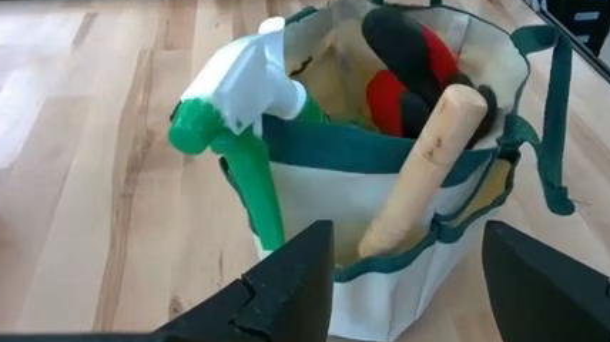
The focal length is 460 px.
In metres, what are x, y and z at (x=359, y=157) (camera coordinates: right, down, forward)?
(0.022, -0.005, 0.179)

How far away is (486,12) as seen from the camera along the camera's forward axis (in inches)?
23.57

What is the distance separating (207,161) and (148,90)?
128 mm

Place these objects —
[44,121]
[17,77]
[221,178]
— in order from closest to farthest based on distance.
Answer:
[221,178] → [44,121] → [17,77]

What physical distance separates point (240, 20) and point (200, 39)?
61 mm

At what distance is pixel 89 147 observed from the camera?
0.425 meters

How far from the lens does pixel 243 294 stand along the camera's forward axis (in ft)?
0.237

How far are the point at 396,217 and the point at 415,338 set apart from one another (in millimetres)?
134

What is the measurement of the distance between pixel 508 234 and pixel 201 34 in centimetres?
52.7

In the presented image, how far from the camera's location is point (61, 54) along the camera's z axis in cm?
53.5

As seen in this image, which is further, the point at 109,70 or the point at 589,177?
the point at 109,70

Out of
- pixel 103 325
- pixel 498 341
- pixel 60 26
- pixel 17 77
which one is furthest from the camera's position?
pixel 60 26

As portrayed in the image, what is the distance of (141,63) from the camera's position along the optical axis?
1.707 feet

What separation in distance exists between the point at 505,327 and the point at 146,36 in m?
0.555

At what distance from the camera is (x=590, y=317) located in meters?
0.060

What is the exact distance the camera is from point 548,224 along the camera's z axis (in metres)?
0.338

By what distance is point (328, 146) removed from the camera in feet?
0.586

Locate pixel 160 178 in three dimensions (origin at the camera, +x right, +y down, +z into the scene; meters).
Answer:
(-0.115, 0.006, 0.394)

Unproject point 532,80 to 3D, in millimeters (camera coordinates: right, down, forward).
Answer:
(251, -100, 478)

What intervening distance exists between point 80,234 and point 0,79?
0.812 feet

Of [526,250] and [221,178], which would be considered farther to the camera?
[221,178]

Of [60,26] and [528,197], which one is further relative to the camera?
[60,26]

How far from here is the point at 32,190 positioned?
1.281ft
